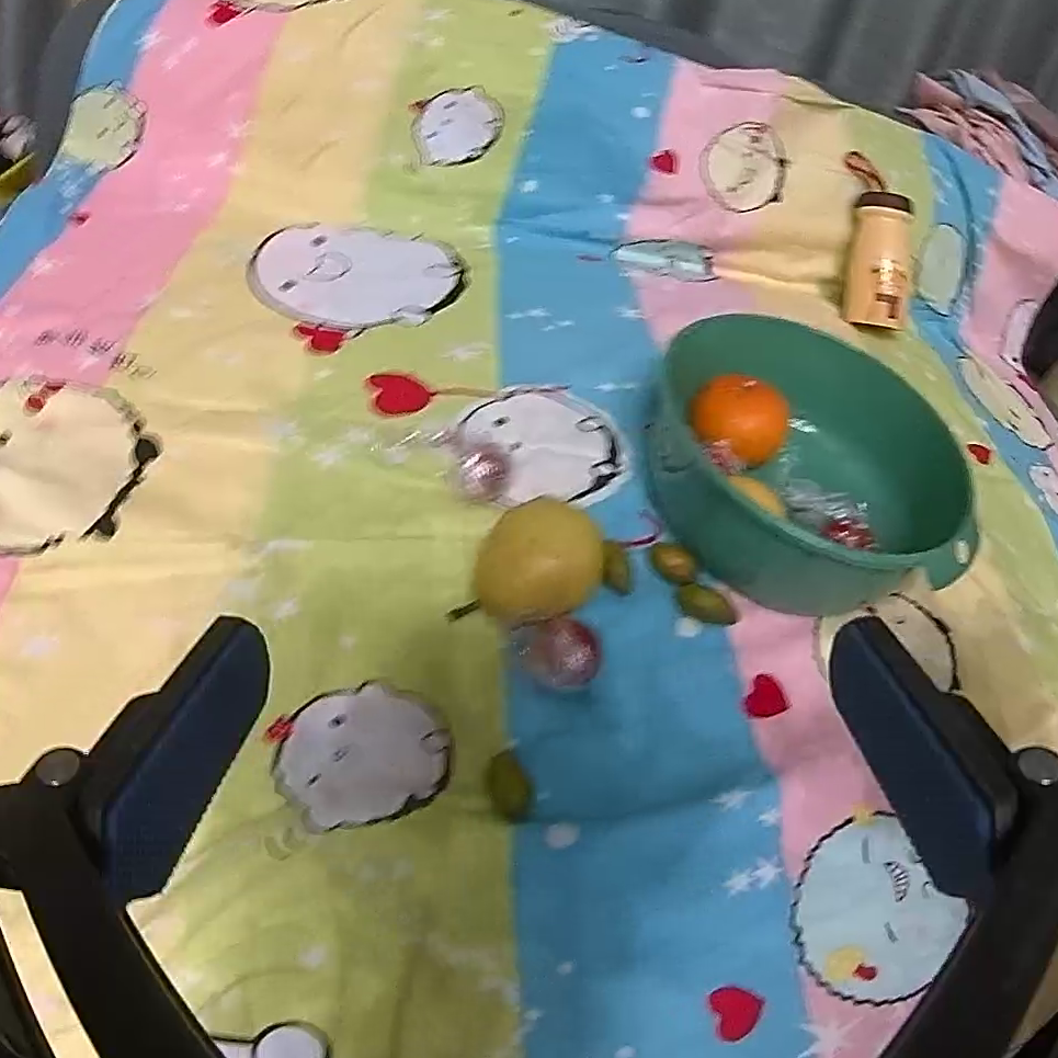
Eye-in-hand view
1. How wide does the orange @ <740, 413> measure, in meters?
~0.06 meters
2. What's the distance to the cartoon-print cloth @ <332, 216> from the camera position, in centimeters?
~54 centimeters
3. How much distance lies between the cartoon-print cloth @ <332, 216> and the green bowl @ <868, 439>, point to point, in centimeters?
~47 centimeters
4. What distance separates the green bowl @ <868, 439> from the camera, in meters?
~0.44 meters
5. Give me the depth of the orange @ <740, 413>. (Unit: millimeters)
~401 millimeters
